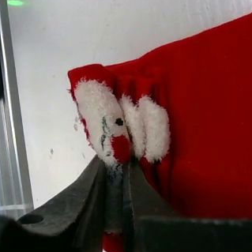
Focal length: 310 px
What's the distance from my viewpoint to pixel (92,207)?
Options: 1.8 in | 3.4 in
3.4 in
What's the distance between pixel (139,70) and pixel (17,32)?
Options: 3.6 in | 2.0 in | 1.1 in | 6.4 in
6.4 in
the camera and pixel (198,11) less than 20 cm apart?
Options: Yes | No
Yes
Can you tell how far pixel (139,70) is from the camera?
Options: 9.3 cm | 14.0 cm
14.0 cm
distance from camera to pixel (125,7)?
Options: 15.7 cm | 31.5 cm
15.7 cm
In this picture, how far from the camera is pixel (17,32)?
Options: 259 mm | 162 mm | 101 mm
259 mm
